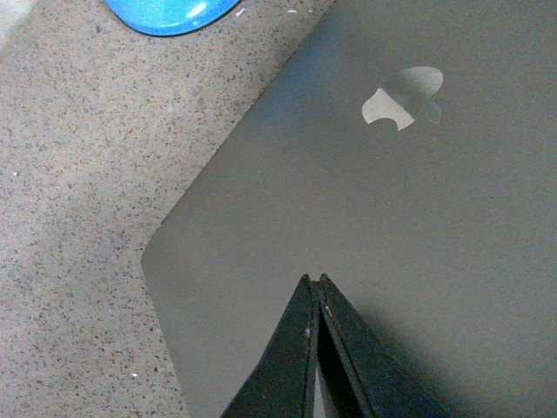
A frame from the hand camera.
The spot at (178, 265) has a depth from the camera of 21.5 centimetres.
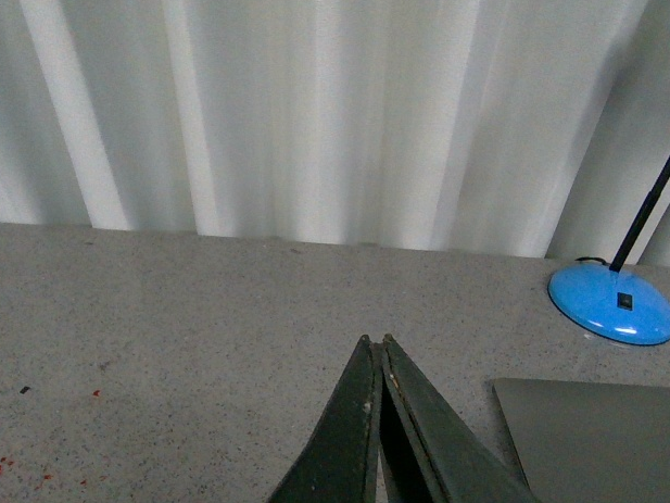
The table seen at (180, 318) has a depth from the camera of 46.1 centimetres.
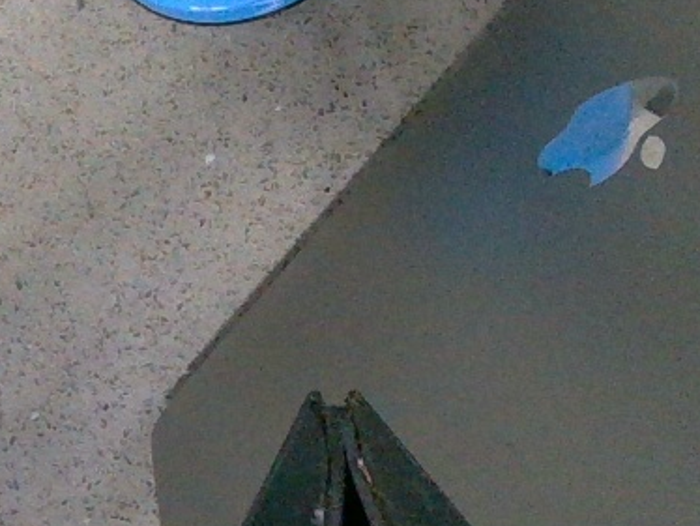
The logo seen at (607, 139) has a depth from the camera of 24.9 centimetres.
